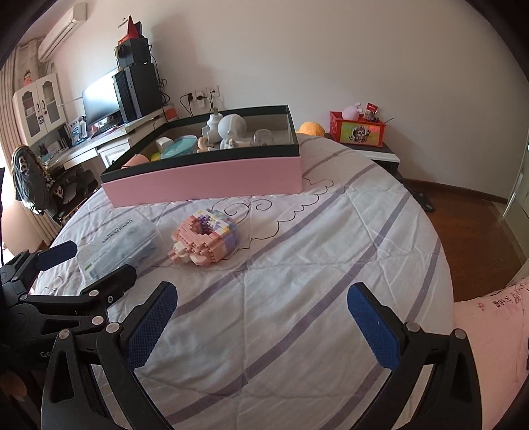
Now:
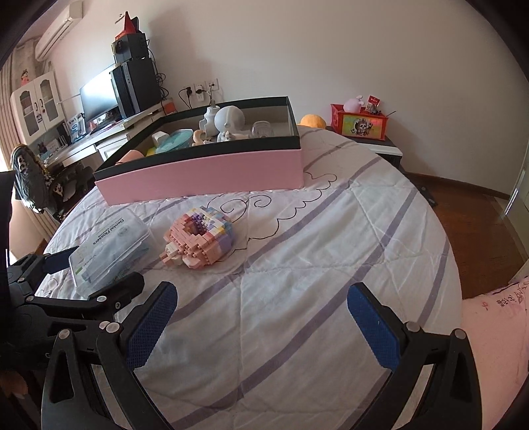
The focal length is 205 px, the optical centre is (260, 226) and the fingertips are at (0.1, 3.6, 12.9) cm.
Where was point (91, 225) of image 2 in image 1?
[97, 226]
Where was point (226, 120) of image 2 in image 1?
[230, 128]
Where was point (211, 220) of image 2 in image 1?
[216, 221]
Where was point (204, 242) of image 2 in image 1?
[210, 240]
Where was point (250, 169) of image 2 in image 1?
[252, 174]
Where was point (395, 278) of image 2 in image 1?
[387, 274]
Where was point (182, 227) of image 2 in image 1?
[189, 227]
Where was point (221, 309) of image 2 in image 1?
[226, 302]
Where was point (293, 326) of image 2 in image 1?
[293, 317]
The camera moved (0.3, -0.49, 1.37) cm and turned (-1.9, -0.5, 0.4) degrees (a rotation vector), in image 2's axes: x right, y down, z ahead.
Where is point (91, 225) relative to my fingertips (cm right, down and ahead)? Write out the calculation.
In image 1: (97, 226)
Lens distortion: too large to triangulate
Depth by eye ≈ 21.4 cm
Right of the camera ≈ -23.8 cm
Down from the camera ≈ -0.2 cm
From the fingertips = (right, down, depth) - fingertips = (-23.8, -0.2, 21.4) - (0.1, 3.6, 12.9) = (-23.9, -3.8, 8.5) cm
Between the fingers? no
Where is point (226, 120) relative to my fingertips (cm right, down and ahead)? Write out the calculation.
In image 1: (230, 128)
Lens distortion: too large to triangulate
Depth by eye ≈ 24.3 cm
Right of the camera ≈ -4.5 cm
Down from the camera ≈ -14.2 cm
From the fingertips = (right, down, depth) - fingertips = (-4.5, -14.2, 24.3) - (0.1, 3.6, 12.9) = (-4.6, -17.8, 11.4) cm
Between the fingers? no
